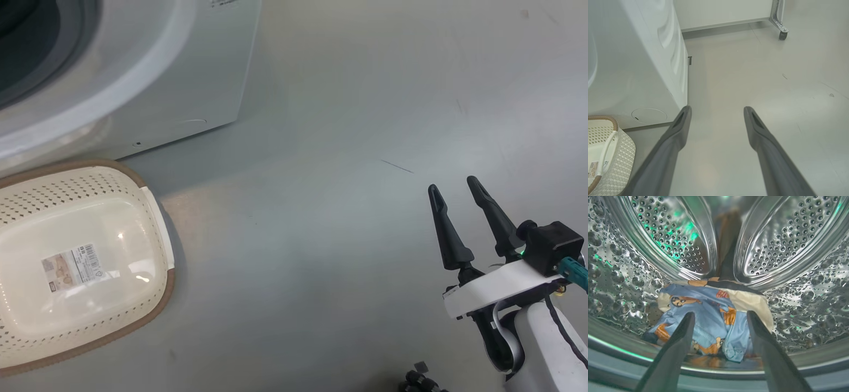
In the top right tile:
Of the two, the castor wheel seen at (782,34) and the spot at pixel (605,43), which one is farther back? castor wheel seen at (782,34)
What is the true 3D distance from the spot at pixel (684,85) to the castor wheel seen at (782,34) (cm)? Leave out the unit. 65
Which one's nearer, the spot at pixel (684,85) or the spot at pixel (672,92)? spot at pixel (672,92)
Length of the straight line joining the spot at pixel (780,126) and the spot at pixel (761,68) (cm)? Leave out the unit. 30
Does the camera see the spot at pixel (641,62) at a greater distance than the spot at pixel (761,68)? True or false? false
